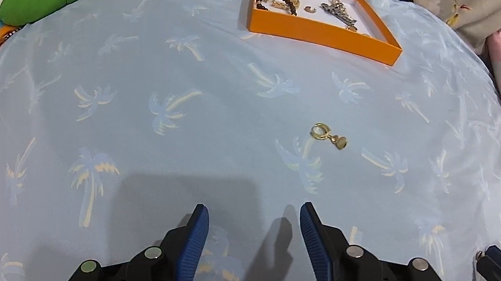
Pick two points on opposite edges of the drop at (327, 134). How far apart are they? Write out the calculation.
Actual size: about 3.1 cm
Endpoints: (311, 127), (347, 143)
Size in the image = sqrt((347 - 311)^2 + (143 - 127)^2) = 39 px
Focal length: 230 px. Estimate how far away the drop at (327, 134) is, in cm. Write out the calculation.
Distance from the camera = focal length * actual size / size in the image = 230 * 3.1 / 39 = 18.3 cm
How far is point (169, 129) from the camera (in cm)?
15.8
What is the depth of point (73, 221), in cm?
10.9
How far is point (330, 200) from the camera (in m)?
0.15
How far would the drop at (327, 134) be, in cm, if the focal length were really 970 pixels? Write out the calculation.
Distance from the camera = focal length * actual size / size in the image = 970 * 3.1 / 39 = 77.1 cm
